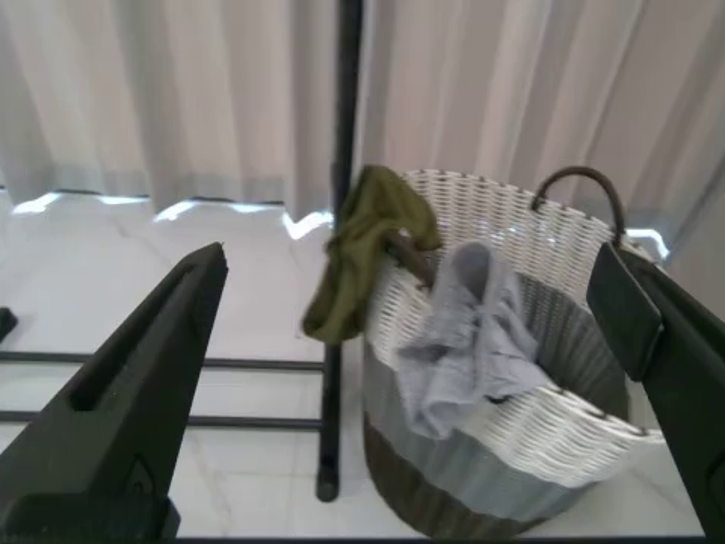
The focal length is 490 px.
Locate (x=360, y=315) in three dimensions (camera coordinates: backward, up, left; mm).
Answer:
(-611, -54, 3)

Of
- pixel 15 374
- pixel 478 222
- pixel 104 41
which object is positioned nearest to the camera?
pixel 478 222

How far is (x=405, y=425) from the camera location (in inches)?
24.80

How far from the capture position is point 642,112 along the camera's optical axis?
4.421 feet

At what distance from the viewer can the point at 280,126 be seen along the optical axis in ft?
4.607

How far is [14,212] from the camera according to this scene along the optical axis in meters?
1.379

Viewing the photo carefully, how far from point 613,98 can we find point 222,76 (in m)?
1.059

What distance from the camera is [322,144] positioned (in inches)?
53.80

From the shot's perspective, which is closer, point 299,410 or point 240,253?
point 299,410

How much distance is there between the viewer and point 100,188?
1512 mm

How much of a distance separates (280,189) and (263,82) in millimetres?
327

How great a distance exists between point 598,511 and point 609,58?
41.69 inches

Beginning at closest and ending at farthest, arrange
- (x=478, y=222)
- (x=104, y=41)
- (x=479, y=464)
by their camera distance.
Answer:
1. (x=479, y=464)
2. (x=478, y=222)
3. (x=104, y=41)

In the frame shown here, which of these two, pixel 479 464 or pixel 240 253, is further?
pixel 240 253

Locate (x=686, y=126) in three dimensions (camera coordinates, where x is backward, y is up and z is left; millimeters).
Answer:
(-1376, 417, -928)

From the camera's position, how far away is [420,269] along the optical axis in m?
0.517

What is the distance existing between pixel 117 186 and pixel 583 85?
1373 mm

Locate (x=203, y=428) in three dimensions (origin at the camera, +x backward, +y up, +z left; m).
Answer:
(-0.885, -0.281, 0.286)

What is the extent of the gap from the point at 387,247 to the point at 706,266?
3.319 feet

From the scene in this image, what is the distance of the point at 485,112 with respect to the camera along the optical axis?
1355 mm

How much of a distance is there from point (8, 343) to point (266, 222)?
2.256 feet

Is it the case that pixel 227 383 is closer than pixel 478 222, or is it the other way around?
pixel 478 222

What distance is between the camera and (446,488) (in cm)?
61.7
